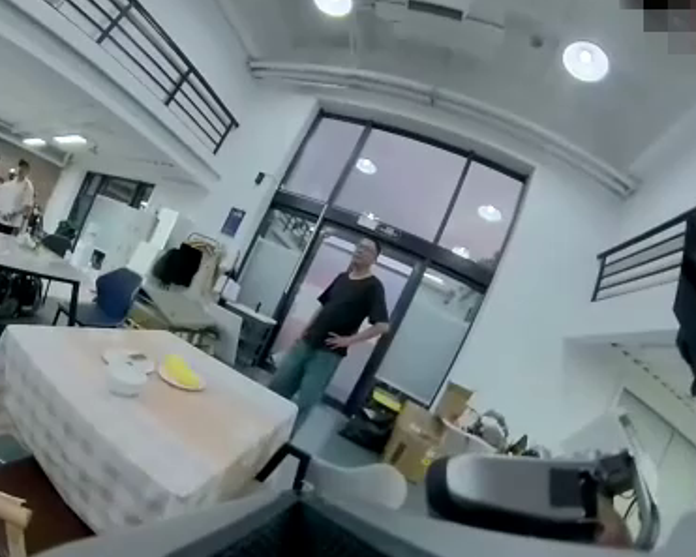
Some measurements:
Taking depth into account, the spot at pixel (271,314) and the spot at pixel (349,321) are 2.46 m apart.
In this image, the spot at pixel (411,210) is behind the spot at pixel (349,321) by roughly 2.29 m.
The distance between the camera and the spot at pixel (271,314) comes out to 4.18 m.
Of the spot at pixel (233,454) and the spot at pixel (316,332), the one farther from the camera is the spot at pixel (316,332).
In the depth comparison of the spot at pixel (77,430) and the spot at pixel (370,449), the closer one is the spot at pixel (77,430).
